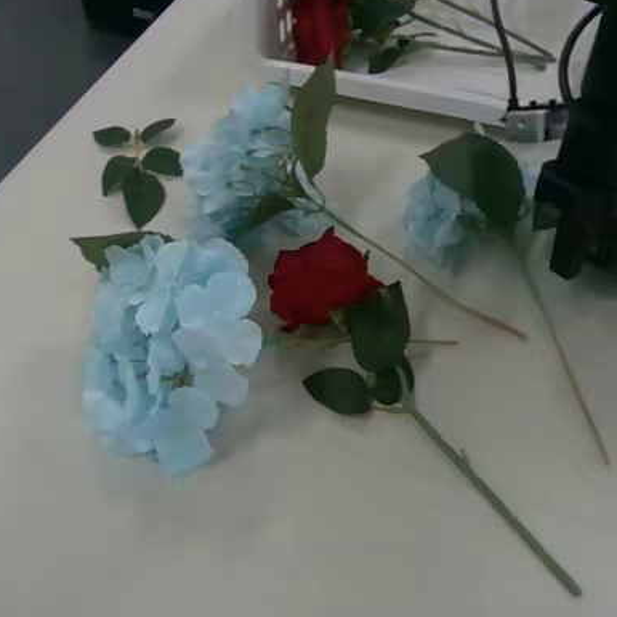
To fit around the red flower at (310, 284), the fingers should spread 5.2 cm.
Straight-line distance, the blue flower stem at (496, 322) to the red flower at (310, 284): 16.7 cm.
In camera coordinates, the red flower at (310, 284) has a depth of 46.8 cm.
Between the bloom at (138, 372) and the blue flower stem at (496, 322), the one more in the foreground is the bloom.
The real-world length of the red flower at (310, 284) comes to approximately 8.0 cm.
